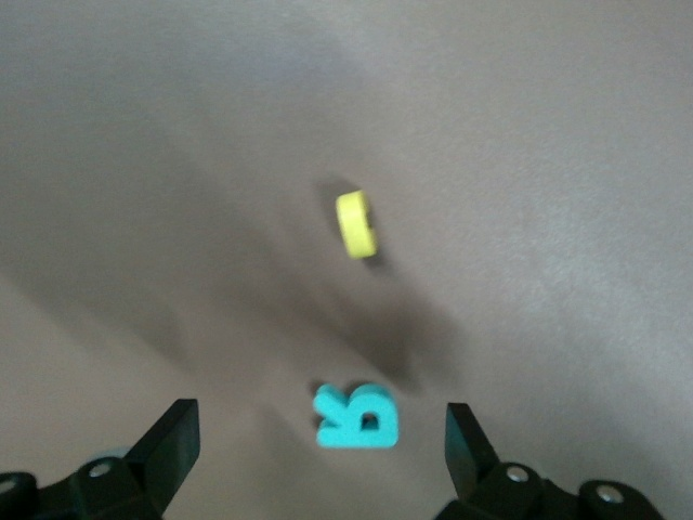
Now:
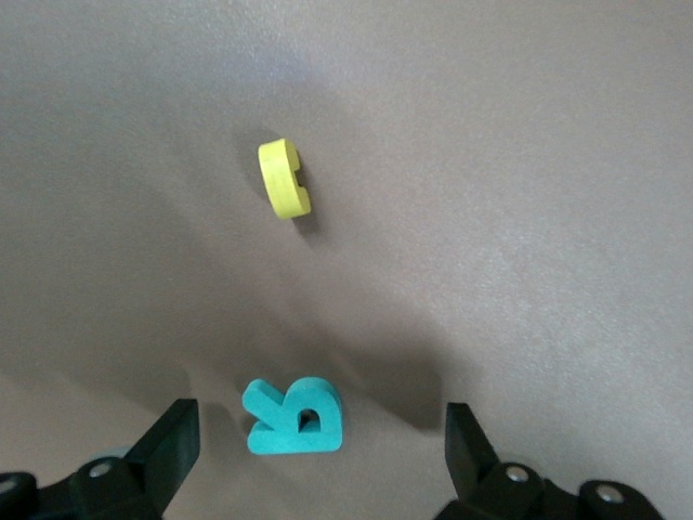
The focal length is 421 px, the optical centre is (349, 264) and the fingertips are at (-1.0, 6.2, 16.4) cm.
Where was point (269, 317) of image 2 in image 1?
[339, 333]
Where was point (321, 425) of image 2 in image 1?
[380, 425]
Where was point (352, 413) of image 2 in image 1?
[407, 416]
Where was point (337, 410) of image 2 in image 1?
[393, 413]
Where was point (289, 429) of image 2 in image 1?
[352, 428]
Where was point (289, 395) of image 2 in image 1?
[352, 400]
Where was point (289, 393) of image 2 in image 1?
[352, 398]
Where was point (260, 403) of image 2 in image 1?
[327, 405]
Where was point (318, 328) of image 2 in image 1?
[380, 344]
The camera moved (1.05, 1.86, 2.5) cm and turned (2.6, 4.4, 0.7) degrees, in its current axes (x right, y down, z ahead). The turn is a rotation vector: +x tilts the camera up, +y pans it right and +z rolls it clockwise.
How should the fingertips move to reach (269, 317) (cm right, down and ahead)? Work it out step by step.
Match in image 1: (339, 333)
Lens distortion: small
With the camera's turn undone = (339, 333) rotated by (-2.6, -4.4, -0.7) degrees = (307, 353)
Disparity in x = 307 - 269 = 38 px
Pixels from centre = 307 - 349 = -42 px
Depth = (focal length * move right - pixels from centre * move ahead) / disparity = (421 * 1.05 - (-42) * 2.5) / 38 = (442.05 - (-105)) / 38 = 547.05 / 38 = 14.4 cm
Right of the camera = (x - centre x) * depth / focal length = (269 - 349) * 14.4 / 421 = -2.7 cm
Down from the camera = (y - centre y) * depth / focal length = (317 - 264) * 14.4 / 421 = 1.8 cm
Offset = (right, down, depth) - fingertips = (-2.7, 1.8, 14.4) - (-1.0, 6.2, 16.4) = (-1.7, -4.4, -2.0) cm
Between the fingers? no
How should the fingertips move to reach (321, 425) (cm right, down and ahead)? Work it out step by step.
Match in image 1: (380, 425)
Lens distortion: small
With the camera's turn undone = (380, 425) rotated by (-2.6, -4.4, -0.7) degrees = (350, 447)
Disparity in x = 350 - 321 = 29 px
Pixels from centre = 350 - 349 = 1 px
Depth = (focal length * move right - pixels from centre * move ahead) / disparity = (421 * 1.05 - 1 * 2.5) / 29 = (442.05 - 2.5) / 29 = 439.55 / 29 = 15.2 cm
Right of the camera = (x - centre x) * depth / focal length = (321 - 349) * 15.2 / 421 = -1.0 cm
Down from the camera = (y - centre y) * depth / focal length = (425 - 264) * 15.2 / 421 = 5.8 cm
Offset = (right, down, depth) - fingertips = (-1.0, 5.8, 15.2) - (-1.0, 6.2, 16.4) = (0.0, -0.4, -1.2) cm
Between the fingers? yes
